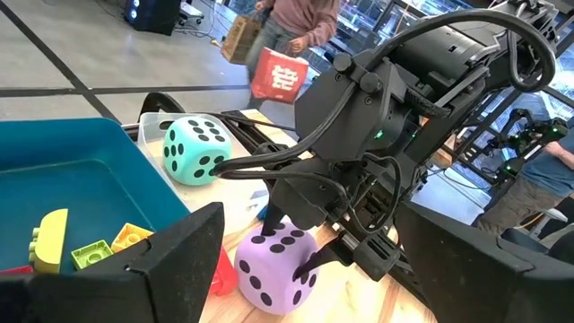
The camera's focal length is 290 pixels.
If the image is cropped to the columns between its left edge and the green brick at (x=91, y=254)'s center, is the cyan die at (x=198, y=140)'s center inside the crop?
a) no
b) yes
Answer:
a)
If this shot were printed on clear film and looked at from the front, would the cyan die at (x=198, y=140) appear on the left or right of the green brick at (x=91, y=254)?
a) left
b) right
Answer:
b)
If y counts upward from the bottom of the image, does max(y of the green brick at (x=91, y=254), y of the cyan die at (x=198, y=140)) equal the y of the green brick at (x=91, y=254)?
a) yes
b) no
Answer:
b)
